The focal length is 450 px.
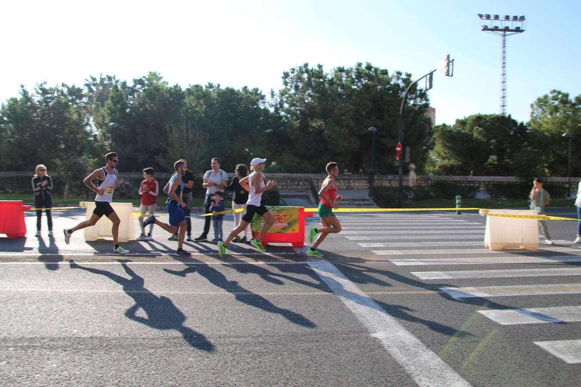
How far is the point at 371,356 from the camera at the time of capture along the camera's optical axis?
4070mm

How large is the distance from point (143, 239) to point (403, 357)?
25.2ft

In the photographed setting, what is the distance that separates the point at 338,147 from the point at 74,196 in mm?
16957

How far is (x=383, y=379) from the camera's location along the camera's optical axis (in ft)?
11.9

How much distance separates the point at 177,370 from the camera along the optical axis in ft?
12.1

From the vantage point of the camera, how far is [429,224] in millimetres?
15188

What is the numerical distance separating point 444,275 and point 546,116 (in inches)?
1767

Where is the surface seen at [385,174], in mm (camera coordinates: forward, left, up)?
(32375, -6812, 1344)

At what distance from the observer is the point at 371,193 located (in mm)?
27719

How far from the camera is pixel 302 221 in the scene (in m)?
9.48

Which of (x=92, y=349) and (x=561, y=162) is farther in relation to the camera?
(x=561, y=162)

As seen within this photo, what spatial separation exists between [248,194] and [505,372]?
7.11m

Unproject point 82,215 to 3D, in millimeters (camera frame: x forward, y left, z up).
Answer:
(16969, 7813, -834)

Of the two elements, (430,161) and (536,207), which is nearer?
(536,207)

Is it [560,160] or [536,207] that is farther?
[560,160]

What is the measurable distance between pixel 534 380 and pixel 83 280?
19.0 ft

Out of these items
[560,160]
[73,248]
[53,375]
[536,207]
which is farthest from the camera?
[560,160]

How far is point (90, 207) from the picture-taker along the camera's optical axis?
32.8 ft

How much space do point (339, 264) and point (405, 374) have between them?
4379mm

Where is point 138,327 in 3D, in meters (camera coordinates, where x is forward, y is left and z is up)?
(4.66, 1.57, -1.39)

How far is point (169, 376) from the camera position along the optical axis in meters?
3.60

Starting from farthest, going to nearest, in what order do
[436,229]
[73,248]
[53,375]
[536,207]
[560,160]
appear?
[560,160] → [436,229] → [536,207] → [73,248] → [53,375]

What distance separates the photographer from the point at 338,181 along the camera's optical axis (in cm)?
3138
